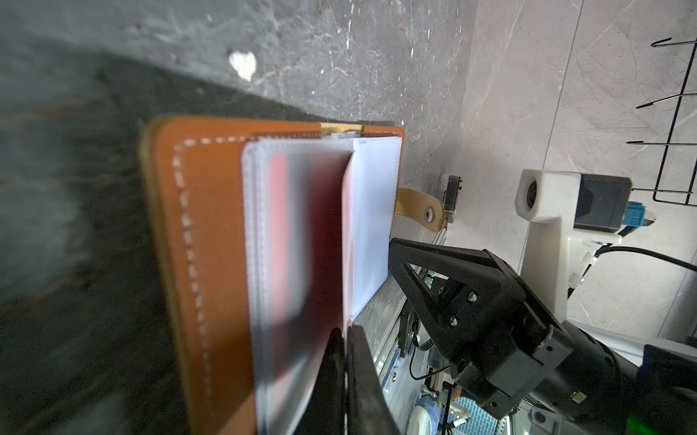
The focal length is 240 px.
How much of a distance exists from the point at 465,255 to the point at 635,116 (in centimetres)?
54.8

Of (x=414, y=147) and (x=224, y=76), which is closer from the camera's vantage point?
(x=224, y=76)

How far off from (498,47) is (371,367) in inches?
26.00

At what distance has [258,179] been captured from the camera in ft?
0.198

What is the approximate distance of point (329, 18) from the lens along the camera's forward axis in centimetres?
9.2

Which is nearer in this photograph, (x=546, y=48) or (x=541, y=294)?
(x=541, y=294)

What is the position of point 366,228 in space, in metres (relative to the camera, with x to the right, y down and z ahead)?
(0.010, 0.012, 0.134)

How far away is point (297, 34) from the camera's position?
0.080 meters

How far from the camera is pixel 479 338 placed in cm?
16.3

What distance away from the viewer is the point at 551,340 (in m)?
0.130

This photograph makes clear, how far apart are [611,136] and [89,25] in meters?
0.706

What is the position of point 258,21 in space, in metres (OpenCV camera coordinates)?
(-0.024, -0.047, 0.066)

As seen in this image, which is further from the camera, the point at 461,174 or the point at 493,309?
the point at 461,174

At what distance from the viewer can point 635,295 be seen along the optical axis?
0.499 metres

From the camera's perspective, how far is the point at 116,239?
4.7 centimetres

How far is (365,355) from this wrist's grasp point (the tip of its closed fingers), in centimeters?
1.6

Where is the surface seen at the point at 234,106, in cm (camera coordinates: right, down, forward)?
(-3.0, -2.5, 6.4)

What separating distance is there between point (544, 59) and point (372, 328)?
1.995 feet

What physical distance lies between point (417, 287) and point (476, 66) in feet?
1.835

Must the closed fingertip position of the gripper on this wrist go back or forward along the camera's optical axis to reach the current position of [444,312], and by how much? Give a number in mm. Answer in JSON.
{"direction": "forward", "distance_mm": 87}

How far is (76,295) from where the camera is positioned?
4.4cm

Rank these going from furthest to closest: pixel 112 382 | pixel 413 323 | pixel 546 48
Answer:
pixel 546 48 → pixel 413 323 → pixel 112 382

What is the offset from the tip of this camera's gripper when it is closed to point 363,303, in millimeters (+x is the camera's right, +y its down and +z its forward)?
(11, 5, 56)

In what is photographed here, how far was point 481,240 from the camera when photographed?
2.044 ft

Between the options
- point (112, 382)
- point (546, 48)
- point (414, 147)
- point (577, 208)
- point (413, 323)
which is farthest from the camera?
point (546, 48)

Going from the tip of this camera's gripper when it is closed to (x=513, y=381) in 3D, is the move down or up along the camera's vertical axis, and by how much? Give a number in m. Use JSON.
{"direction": "down", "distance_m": 0.045}

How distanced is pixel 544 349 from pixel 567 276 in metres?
0.046
